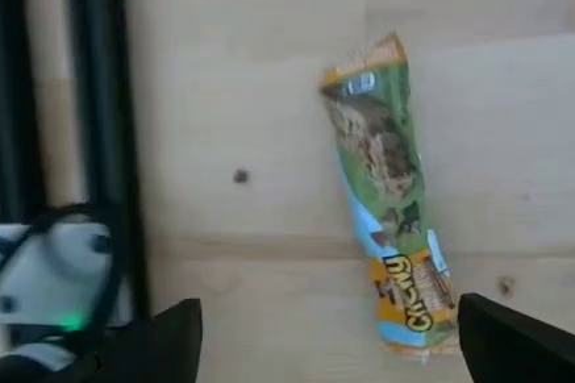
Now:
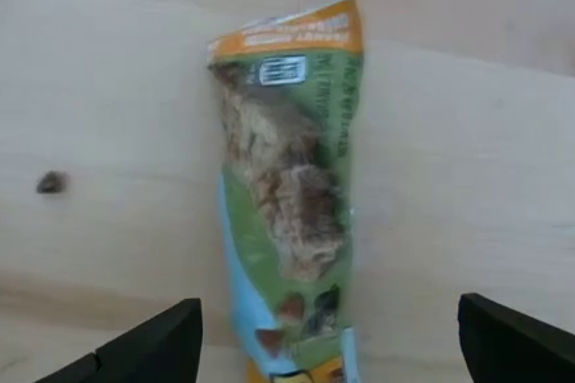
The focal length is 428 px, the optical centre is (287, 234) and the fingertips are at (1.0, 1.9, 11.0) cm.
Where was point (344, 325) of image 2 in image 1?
[426, 227]
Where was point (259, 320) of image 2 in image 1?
[371, 227]
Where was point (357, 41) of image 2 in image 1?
[402, 55]
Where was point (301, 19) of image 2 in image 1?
[368, 50]
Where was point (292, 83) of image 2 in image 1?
[369, 88]
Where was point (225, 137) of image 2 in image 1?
[335, 128]
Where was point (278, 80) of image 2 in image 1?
[360, 89]
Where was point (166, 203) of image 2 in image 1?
[306, 175]
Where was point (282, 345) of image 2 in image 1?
[386, 239]
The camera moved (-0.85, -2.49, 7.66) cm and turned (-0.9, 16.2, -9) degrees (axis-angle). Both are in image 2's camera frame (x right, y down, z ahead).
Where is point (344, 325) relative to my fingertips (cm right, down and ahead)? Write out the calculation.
Same point in image 1: (426, 227)
Lens distortion: small
Corrected for the turn = (426, 227) rotated by (0.9, -16.2, 9) degrees = (301, 232)
Parallax in y = 232 − 325 = -93 px
Pixels from centre = 232 − 234 = -2 px
Depth = (focal length × move down − pixels from centre × move ahead) ÷ parallax = (428 × (-2.49) − (-2) × 7.66) ÷ (-93) = (-1065.72 − (-15.32)) ÷ (-93) = -1050.4 ÷ (-93) = 11.3 cm
Right of the camera = (x − centre x) × depth ÷ focal length = (344 − 287) × 11.3 ÷ 428 = 1.5 cm
Down from the camera = (y − centre y) × depth ÷ focal length = (325 − 234) × 11.3 ÷ 428 = 2.4 cm
Offset = (right, down, depth) − fingertips = (1.5, 2.4, 11.3) − (1.0, 1.9, 11.0) = (0.5, 0.5, 0.3) cm
Between the fingers? yes
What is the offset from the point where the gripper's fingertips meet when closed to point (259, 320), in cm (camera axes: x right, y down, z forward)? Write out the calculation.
Same point in image 1: (371, 227)
Lens distortion: small
Corrected for the turn = (371, 227) rotated by (0.9, -16.2, 9) degrees = (250, 224)
Parallax in y = 224 − 320 = -96 px
Pixels from centre = 224 − 234 = -10 px
Depth = (focal length × move down − pixels from centre × move ahead) ÷ parallax = (428 × (-2.49) − (-10) × 7.66) ÷ (-96) = (-1065.72 − (-76.6)) ÷ (-96) = -989.12 ÷ (-96) = 10.3 cm
Right of the camera = (x − centre x) × depth ÷ focal length = (259 − 287) × 10.3 ÷ 428 = -0.7 cm
Down from the camera = (y − centre y) × depth ÷ focal length = (320 − 234) × 10.3 ÷ 428 = 2.1 cm
Offset = (right, down, depth) − fingertips = (-0.7, 2.1, 10.3) − (1.0, 1.9, 11.0) = (-1.7, 0.2, -0.7) cm
Between the fingers? yes
